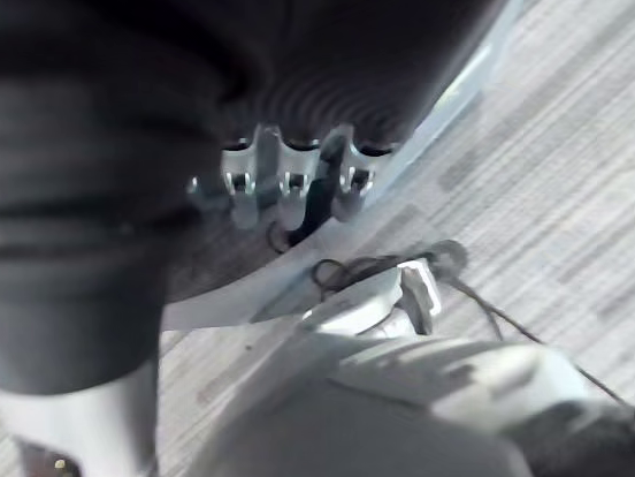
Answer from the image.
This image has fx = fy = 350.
The surface at (513, 75) sits 0.55 meters from the camera.
In camera coordinates, the surface at (561, 334) has a depth of 0.51 meters.
Of the surface at (619, 308) and the surface at (297, 455), the more distant from the viewpoint is the surface at (619, 308).
From the viewpoint of this photo, the surface at (411, 380) is 0.13 meters away.
By my estimate, the surface at (477, 303) is 0.53 meters from the camera.
The surface at (482, 152) and the surface at (297, 455) sit about 0.54 meters from each other.
Relative to the camera, the surface at (482, 152) sits at a depth of 0.55 meters.
The real-world distance between the surface at (411, 380) and the surface at (477, 303) is approximately 0.45 meters.
